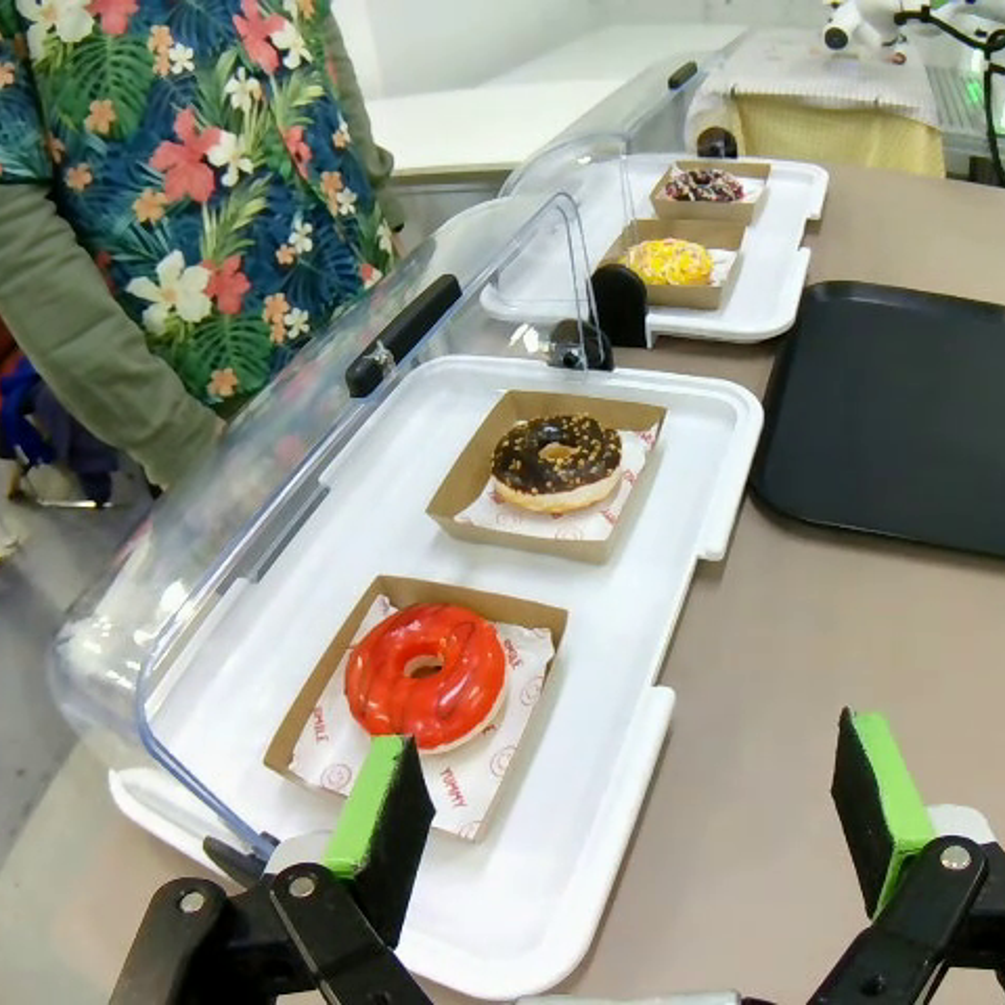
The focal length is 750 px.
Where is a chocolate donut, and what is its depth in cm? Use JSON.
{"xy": [555, 461], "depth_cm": 52.1}
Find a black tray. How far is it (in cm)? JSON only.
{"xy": [922, 417], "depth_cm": 55.6}
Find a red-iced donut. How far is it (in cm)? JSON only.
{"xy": [426, 679], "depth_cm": 40.5}
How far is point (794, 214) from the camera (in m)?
0.826
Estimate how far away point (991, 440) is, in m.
0.530
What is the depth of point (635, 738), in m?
0.375
